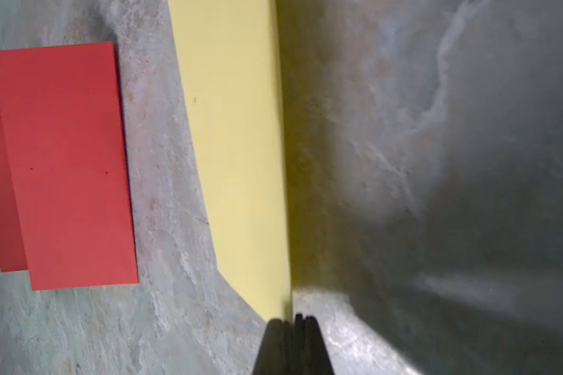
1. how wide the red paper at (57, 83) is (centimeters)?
6.1 centimeters.
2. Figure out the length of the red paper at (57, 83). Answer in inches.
4.6 inches.
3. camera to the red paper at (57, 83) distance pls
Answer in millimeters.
181 millimeters.
